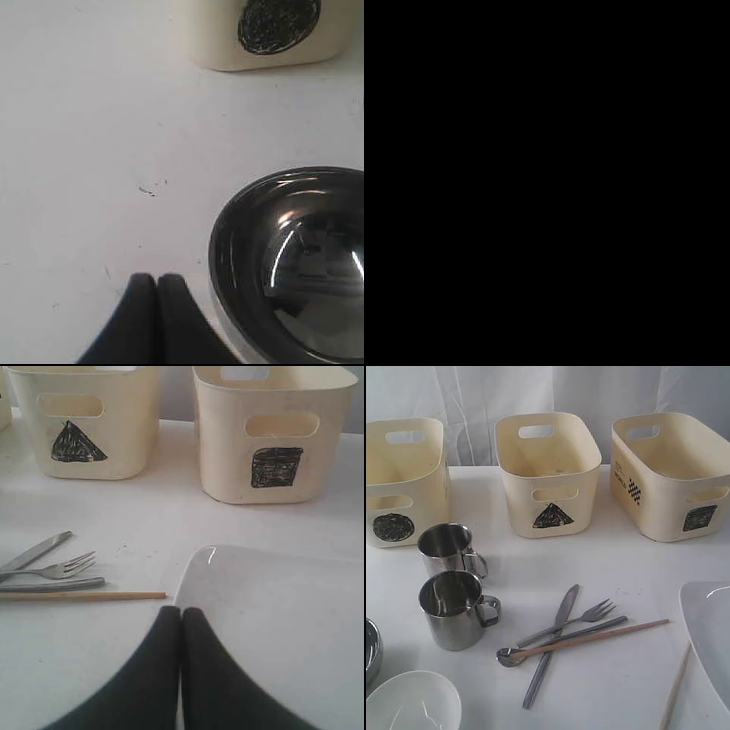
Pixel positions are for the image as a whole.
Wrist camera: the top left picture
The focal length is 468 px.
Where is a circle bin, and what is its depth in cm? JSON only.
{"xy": [270, 18], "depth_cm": 37.9}
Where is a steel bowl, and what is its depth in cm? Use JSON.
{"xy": [336, 281], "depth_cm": 24.3}
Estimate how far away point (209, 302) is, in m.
0.256
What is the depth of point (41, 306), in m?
0.259
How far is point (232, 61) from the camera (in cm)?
40.9
